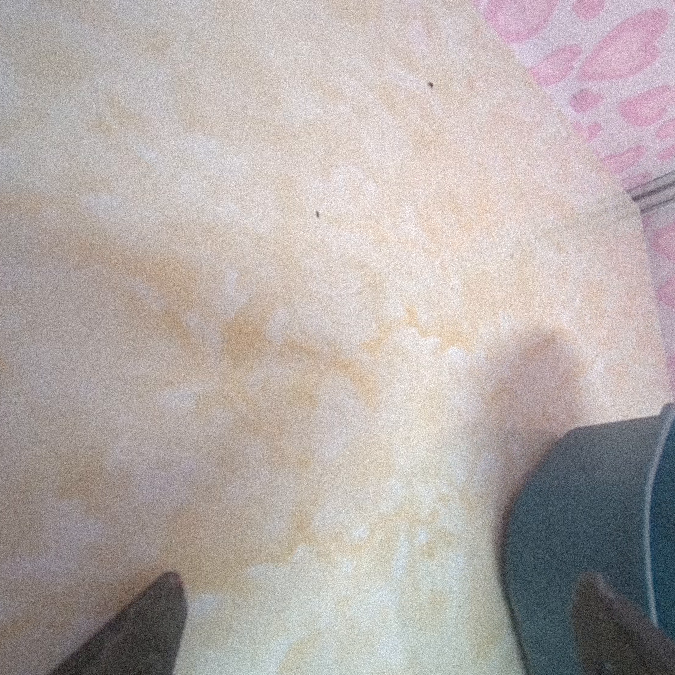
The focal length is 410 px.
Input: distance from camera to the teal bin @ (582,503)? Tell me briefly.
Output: Estimated at 17.8 centimetres.
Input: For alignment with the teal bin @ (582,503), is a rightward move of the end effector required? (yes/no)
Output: yes
